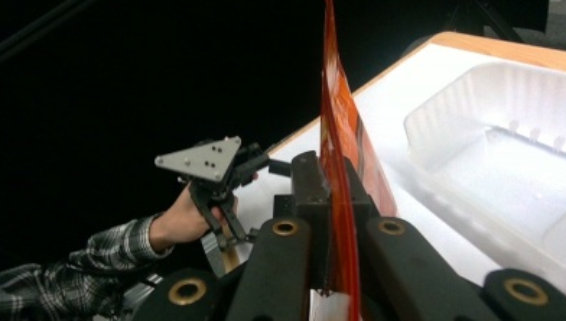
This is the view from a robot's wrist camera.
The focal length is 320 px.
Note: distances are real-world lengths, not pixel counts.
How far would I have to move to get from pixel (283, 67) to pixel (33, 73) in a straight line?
86.6 centimeters
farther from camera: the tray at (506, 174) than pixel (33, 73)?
no
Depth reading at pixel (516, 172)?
34.3 centimeters
